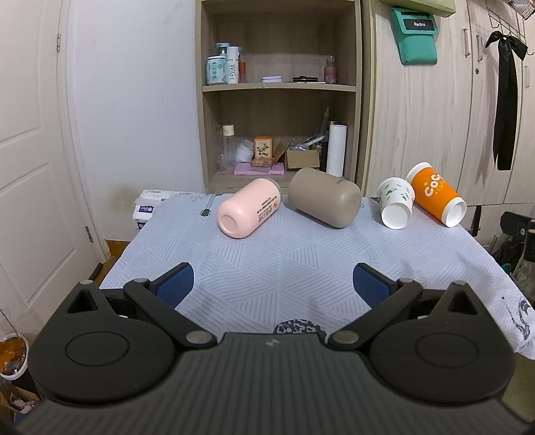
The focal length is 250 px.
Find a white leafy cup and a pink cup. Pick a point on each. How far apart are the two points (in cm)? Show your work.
White leafy cup: at (395, 202), depth ≈ 36.0 cm
Pink cup: at (249, 207), depth ≈ 34.5 cm
Difference across the image ≈ 22.6 cm
Depth difference = 36.0 - 34.5 = 1.5 cm
Straight-line distance = √(difference across the image² + depth difference²) = √(22.6² + 1.5²) = 22.6 cm
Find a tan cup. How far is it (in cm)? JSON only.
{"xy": [324, 197], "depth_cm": 36.5}
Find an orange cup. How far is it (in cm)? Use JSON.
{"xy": [436, 197], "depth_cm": 38.9}
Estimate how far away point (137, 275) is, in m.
0.278
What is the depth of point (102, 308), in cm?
6.4
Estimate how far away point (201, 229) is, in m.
0.381
